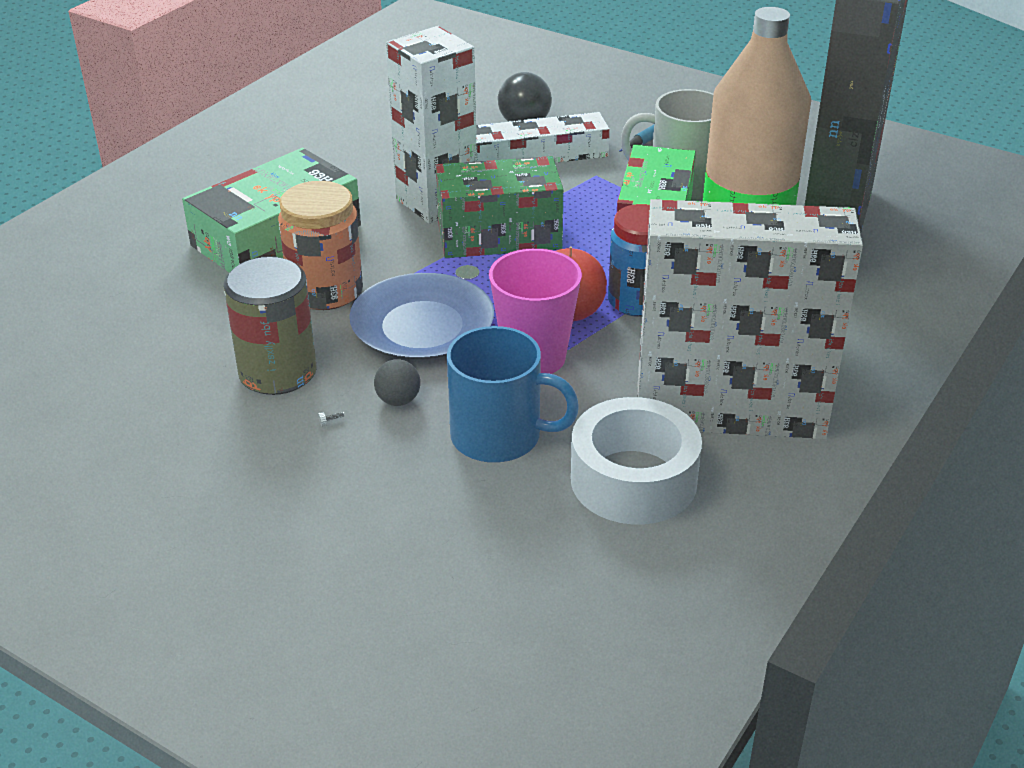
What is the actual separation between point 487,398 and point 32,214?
2.196 feet

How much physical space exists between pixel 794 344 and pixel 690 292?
104 millimetres

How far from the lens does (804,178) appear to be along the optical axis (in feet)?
5.140

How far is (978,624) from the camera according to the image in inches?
44.24

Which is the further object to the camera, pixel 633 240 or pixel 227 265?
pixel 227 265

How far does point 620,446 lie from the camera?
1.189 meters

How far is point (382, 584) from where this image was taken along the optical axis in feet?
3.509

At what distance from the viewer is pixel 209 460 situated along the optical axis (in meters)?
1.186

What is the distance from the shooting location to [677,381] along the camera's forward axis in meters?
1.179

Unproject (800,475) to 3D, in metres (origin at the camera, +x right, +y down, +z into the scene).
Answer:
(0.251, 0.079, 1.168)

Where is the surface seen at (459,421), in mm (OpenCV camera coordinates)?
(-46, 33, 1170)

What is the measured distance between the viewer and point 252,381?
1.248 meters

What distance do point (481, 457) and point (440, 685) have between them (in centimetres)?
24.8

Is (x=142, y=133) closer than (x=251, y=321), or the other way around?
(x=251, y=321)

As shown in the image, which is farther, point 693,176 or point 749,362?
point 693,176

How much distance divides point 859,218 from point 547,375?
409mm

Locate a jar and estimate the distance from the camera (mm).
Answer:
[322,241], 1306 mm

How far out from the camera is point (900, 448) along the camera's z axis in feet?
3.921
